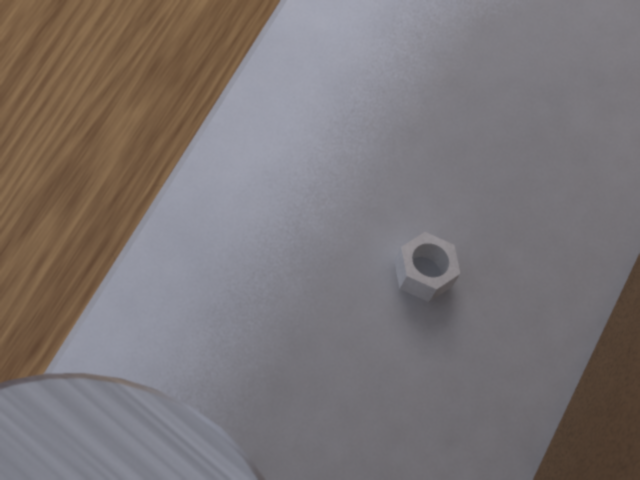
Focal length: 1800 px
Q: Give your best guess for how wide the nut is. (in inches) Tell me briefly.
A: Just about 0.7 inches.
